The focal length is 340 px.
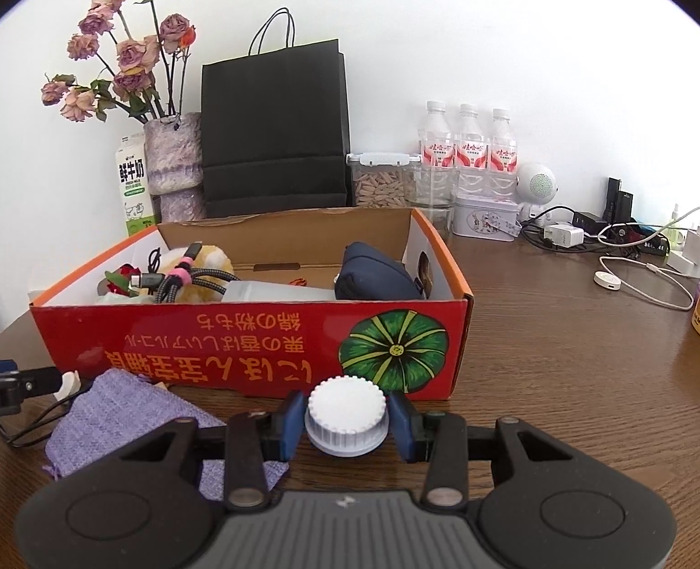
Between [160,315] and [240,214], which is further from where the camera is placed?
[240,214]

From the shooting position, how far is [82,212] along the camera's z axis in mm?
716

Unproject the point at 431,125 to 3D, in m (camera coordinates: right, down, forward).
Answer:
(0.145, -0.288, 0.546)

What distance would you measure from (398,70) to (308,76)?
0.187m

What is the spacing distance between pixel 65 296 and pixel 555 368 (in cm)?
41.9

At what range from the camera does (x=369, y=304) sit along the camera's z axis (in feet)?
0.546

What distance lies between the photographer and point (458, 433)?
0.080 meters

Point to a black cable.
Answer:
[33, 426]

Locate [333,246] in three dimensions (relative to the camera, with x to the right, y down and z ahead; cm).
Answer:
(-1.9, -4.5, 39.4)

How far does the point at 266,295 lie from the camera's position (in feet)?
0.727

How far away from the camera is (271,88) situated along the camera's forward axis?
0.484 m

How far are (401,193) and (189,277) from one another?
0.379 meters

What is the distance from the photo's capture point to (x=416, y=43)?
51.6cm

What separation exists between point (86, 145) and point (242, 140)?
1.783 feet

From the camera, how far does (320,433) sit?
118 mm

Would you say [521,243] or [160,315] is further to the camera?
[521,243]

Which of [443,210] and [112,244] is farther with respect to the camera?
[112,244]

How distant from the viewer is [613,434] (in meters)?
0.151

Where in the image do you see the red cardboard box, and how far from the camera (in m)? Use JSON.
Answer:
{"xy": [256, 335], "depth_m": 0.178}

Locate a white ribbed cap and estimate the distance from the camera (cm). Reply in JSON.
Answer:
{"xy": [347, 410], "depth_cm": 12.2}

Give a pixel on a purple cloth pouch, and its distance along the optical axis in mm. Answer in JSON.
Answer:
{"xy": [120, 422], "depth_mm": 155}
